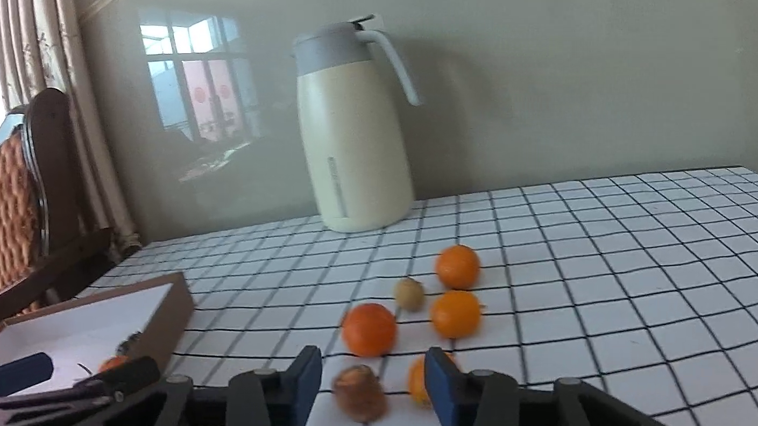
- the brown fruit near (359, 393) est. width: 1.1 inches
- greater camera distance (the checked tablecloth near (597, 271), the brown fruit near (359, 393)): The checked tablecloth
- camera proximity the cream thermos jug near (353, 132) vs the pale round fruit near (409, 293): The pale round fruit
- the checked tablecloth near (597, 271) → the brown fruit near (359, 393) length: 9.2 inches
